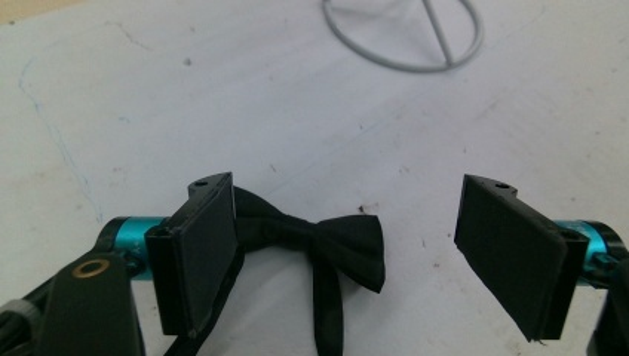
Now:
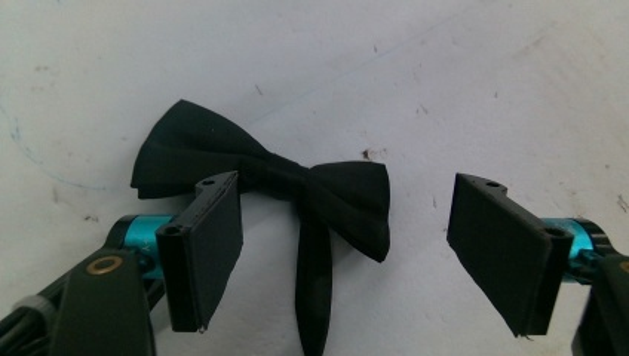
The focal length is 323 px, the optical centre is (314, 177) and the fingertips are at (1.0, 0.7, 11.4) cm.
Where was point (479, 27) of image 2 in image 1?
[443, 100]
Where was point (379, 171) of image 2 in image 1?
[372, 220]
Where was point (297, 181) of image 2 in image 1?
[307, 234]
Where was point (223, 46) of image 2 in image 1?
[244, 138]
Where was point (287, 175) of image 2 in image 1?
[298, 230]
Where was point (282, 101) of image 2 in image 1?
[291, 174]
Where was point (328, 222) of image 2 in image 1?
[336, 264]
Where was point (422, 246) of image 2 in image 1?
[418, 281]
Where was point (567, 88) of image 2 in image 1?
[525, 138]
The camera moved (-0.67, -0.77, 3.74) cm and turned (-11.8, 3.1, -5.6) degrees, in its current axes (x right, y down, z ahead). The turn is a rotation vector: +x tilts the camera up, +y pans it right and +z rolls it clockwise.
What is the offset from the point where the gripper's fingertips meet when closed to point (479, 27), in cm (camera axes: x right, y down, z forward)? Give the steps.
Same point in image 1: (443, 100)
Lens distortion: small
Without the rotation = (443, 100) rotated by (11.8, -3.1, 5.6) degrees = (442, 41)
Disparity in x = 442 - 479 = -37 px
Pixels from centre = 442 - 314 = 128 px
Depth = (focal length × move right - pixels from centre × move ahead) / disparity = (323 × (-0.67) - 128 × 3.74) / (-37) = (-216.41 - 478.72) / (-37) = -695.13 / (-37) = 18.8 cm
Right of the camera ≈ 9.7 cm
Down from the camera ≈ -8.9 cm
Offset = (right, down, depth) - fingertips = (9.7, -8.9, 18.8) - (1.0, 0.7, 11.4) = (8.7, -9.6, 7.4) cm
Would the fingertips close on that exact spot? no
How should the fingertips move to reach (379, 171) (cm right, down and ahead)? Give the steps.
Same point in image 1: (372, 220)
Lens distortion: small
Without the rotation = (372, 220) rotated by (11.8, -3.1, 5.6) degrees = (353, 158)
Disparity in x = 353 - 379 = -26 px
Pixels from centre = 353 - 314 = 39 px
Depth = (focal length × move right - pixels from centre × move ahead) / disparity = (323 × (-0.67) - 39 × 3.74) / (-26) = (-216.41 - 145.86) / (-26) = -362.27 / (-26) = 13.9 cm
Right of the camera = (x - centre x) × depth / focal length = (379 - 314) × 13.9 / 323 = 2.8 cm
Down from the camera = (y - centre y) × depth / focal length = (171 - 177) × 13.9 / 323 = -0.3 cm
Offset = (right, down, depth) - fingertips = (2.8, -0.3, 13.9) - (1.0, 0.7, 11.4) = (1.8, -1.0, 2.5) cm
Would the fingertips close on that exact spot? no
